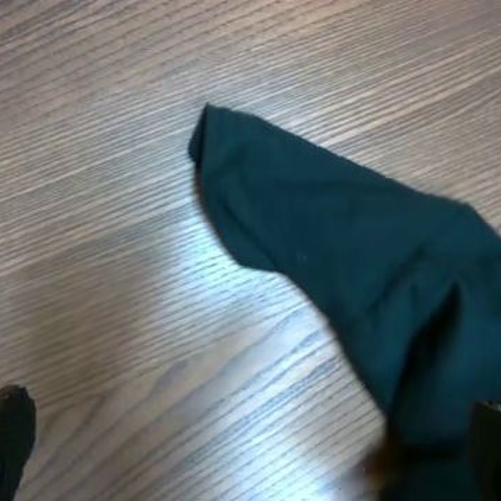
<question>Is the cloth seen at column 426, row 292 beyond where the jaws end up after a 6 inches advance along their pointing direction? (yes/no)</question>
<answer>yes</answer>
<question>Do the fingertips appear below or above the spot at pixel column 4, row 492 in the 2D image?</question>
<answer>above</answer>
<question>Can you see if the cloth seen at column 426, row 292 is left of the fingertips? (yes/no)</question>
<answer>no</answer>
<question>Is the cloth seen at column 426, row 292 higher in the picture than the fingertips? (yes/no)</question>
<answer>yes</answer>
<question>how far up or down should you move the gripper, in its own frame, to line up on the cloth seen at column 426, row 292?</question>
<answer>down by 3.4 inches</answer>
